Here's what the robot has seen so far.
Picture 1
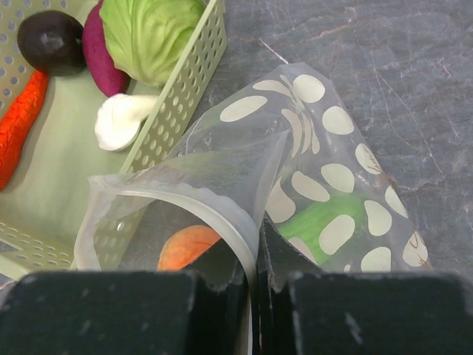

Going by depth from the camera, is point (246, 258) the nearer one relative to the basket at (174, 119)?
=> yes
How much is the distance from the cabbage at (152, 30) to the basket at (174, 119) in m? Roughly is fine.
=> The distance is about 0.08 meters.
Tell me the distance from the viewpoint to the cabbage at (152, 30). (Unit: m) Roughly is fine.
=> Depth: 0.27 meters.
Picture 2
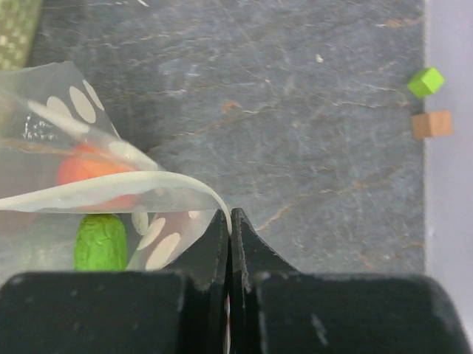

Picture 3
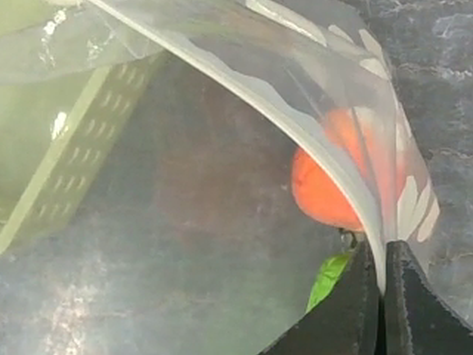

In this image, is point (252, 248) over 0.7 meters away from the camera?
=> no
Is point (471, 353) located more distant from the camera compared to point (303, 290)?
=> no
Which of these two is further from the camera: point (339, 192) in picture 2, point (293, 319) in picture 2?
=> My answer is point (339, 192) in picture 2.
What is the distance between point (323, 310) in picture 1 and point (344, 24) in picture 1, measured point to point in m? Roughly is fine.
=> ~0.38 meters
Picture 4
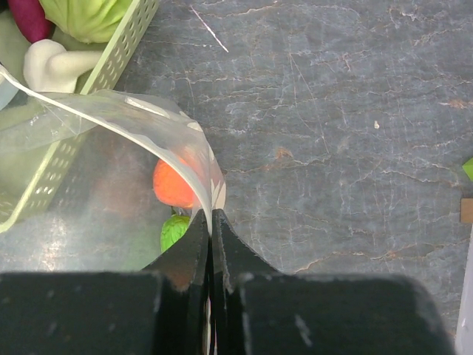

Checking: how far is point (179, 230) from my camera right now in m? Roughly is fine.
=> 0.30 meters.
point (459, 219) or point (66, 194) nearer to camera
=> The nearer one is point (66, 194).
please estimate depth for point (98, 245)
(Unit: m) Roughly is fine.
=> Looks like 0.33 meters.
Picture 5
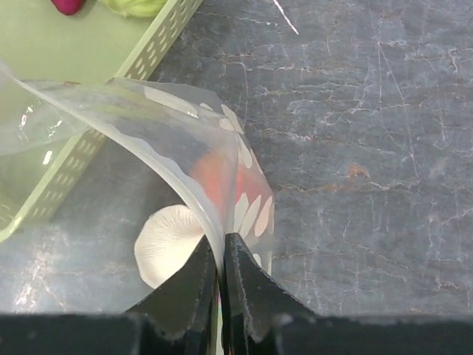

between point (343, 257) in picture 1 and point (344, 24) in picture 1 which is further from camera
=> Point (344, 24) in picture 1 is more distant.
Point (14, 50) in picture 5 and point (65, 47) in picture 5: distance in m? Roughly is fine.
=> I get 0.04 meters.
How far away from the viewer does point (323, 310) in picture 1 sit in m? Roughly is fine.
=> Roughly 0.03 meters from the viewpoint.
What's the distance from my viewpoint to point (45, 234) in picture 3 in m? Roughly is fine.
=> 0.37 meters, roughly.
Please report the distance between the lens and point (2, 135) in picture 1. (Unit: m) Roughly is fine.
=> It's about 0.33 meters away.
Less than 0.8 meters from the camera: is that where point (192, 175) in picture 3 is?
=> yes
